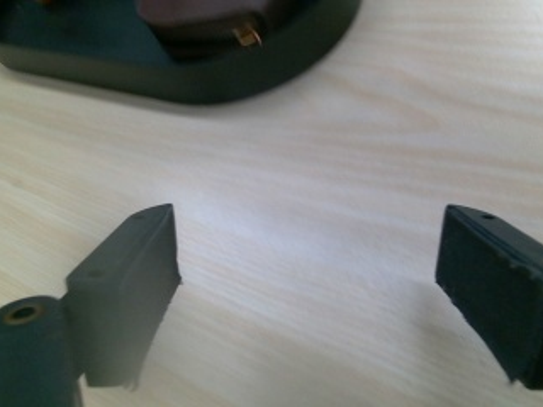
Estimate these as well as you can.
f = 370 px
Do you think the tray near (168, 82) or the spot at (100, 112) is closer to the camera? tray near (168, 82)
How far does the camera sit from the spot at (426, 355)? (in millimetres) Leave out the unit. 120
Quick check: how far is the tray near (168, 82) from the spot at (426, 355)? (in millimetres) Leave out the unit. 163
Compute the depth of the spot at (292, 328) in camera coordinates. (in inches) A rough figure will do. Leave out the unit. 5
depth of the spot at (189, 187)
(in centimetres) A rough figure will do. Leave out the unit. 18
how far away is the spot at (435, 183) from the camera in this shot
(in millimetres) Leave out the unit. 144
